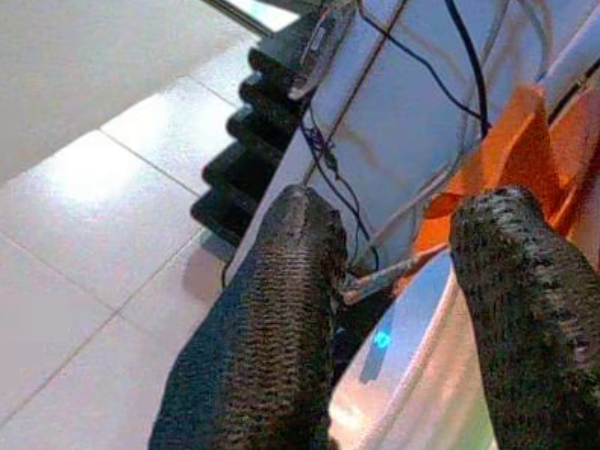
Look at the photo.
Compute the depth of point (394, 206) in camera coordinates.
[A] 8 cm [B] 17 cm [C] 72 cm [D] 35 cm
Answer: C
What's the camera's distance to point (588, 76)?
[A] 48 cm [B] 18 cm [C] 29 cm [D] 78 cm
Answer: A
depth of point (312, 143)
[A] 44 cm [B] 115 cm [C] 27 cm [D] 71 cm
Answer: D
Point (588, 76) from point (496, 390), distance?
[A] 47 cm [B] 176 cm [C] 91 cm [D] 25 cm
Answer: A
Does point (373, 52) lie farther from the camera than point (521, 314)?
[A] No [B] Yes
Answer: B
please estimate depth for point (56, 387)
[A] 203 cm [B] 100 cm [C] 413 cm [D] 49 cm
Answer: B
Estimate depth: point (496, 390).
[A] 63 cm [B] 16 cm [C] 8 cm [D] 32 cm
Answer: C
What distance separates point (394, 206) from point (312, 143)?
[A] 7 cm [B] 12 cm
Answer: B
